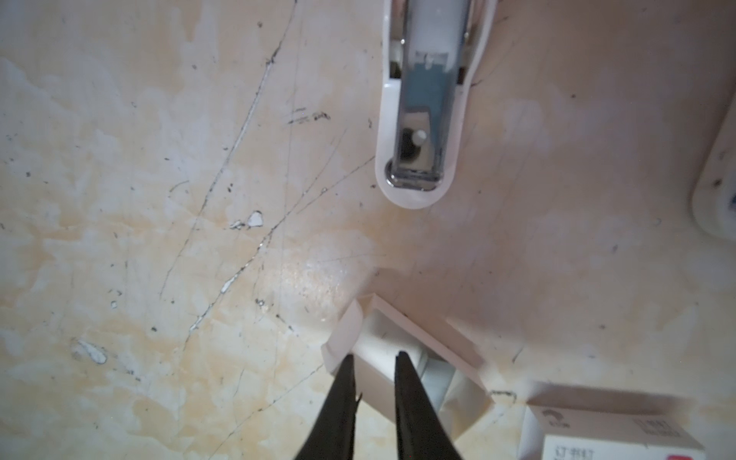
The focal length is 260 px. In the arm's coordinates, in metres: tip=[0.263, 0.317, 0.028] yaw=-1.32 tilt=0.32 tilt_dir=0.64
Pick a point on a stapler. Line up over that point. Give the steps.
Stapler: pixel (424, 91)
Where the gripper would land: (375, 339)
Gap right in the picture ≈ 0.017 m
Gap up in the picture ≈ 0.089 m
Picture right, in the arm's axes = (cos(yaw), sin(yaw)) = (cos(-1.32), sin(-1.32)) = (0.248, -0.969)
Picture up, in the arm's axes = (-sin(yaw), cos(yaw)) = (0.969, 0.248)
Move = gap right × picture right + gap up × picture up = 0.017 × (0.248, -0.969) + 0.089 × (0.969, 0.248) = (0.090, 0.006) m
Target = tip + move = (0.263, 0.317) + (0.090, 0.006) = (0.353, 0.323) m
Length of the move = √(0.090² + 0.006²) = 0.090 m
Lined up before the move (within 0.02 m)? 0.090 ≥ 0.02, so no
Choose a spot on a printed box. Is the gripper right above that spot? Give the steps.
Printed box: pixel (621, 442)
Where the gripper would land: (375, 339)
Gap right in the picture ≈ 0.092 m
Gap up in the picture ≈ -0.024 m
Picture right, in the arm's axes = (cos(yaw), sin(yaw)) = (cos(-1.32), sin(-1.32)) = (0.248, -0.969)
Picture up, in the arm's axes = (-sin(yaw), cos(yaw)) = (0.969, 0.248)
Move = gap right × picture right + gap up × picture up = 0.092 × (0.248, -0.969) + (-0.024) × (0.969, 0.248) = (0.000, -0.095) m
Target = tip + move = (0.263, 0.317) + (0.000, -0.095) = (0.263, 0.222) m
Length of the move = √(0.000² + (-0.095)²) = 0.095 m
Lined up (within 0.02 m)? 0.095 ≥ 0.02, so no
